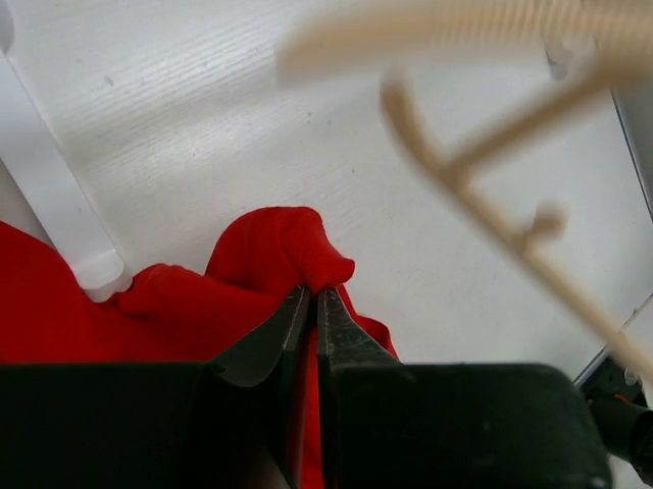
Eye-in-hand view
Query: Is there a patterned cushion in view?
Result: No, there is no patterned cushion in view.
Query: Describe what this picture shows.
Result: Dark gripper fingers pinch red fabric over a pale surface, with a white bar on the left and a blurry beige branching object at the upper right.
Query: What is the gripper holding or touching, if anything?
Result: The gripper is pinching a piece of red fabric between its dark fingers.
Query: What's the camera's distance to the spot at pixel (307, 180)?
Result: 32.7 centimetres.
